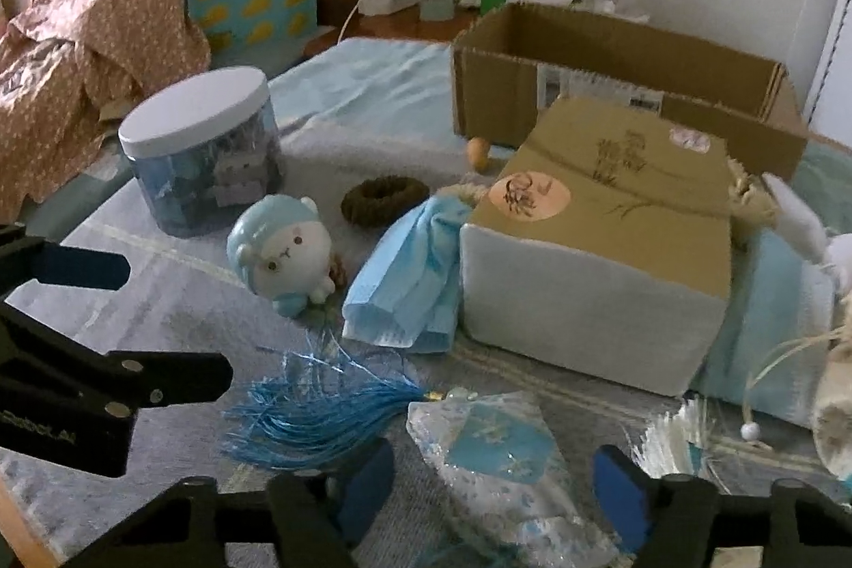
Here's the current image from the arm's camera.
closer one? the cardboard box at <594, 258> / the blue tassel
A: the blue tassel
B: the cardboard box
B

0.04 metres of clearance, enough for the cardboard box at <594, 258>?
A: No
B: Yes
A

